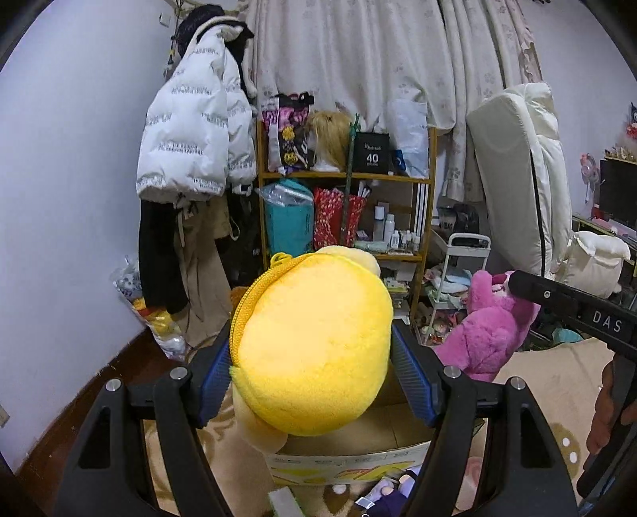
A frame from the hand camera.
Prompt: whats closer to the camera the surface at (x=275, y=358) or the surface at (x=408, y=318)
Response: The surface at (x=275, y=358)

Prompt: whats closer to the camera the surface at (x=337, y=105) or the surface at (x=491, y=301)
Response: The surface at (x=491, y=301)

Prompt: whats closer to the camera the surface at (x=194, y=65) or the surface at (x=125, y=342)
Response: The surface at (x=194, y=65)

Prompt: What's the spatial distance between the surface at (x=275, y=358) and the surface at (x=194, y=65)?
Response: 0.895 m

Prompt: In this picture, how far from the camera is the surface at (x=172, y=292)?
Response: 0.845 m

